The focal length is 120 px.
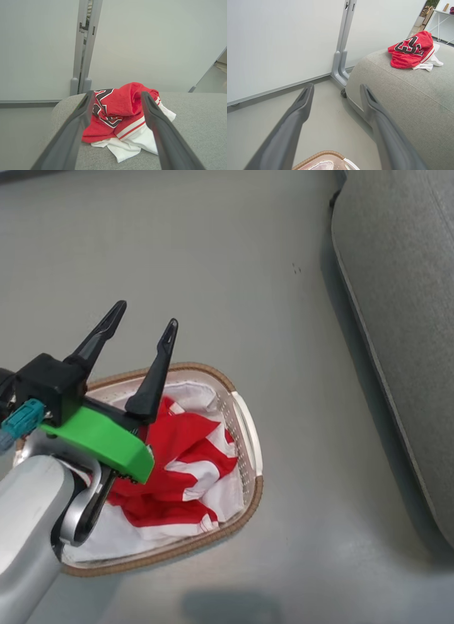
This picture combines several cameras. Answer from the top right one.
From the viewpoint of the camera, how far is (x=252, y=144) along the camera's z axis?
0.429 m

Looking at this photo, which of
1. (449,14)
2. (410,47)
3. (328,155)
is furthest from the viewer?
(449,14)

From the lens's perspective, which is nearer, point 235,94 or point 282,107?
point 235,94

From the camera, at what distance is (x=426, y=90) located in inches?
15.03

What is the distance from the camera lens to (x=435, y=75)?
42.8 centimetres

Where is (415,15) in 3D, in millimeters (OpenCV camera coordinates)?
(744, -696, 1139)

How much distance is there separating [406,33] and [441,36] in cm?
294.7

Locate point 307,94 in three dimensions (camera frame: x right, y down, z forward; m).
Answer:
(-0.026, 0.008, 0.091)

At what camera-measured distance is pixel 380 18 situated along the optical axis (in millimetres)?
821

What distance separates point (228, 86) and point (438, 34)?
4448 mm

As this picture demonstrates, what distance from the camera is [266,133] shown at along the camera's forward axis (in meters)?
0.472

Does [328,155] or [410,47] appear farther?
[410,47]

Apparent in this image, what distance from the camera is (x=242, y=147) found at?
1.352ft

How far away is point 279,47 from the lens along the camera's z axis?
1.555 feet

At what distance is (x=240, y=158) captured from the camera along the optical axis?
1.263 feet

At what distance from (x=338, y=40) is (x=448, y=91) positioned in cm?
55.1

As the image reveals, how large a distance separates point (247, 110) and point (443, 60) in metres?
0.969

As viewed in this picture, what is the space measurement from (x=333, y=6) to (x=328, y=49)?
8.59 inches

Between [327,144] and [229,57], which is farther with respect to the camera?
[327,144]

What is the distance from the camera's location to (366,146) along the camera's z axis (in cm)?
53.9

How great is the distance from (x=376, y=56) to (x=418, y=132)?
1.054 feet

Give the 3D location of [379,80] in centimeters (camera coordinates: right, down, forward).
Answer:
(15.0, -1.8, 45.4)

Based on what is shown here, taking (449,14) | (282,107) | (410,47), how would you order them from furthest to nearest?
(449,14), (282,107), (410,47)
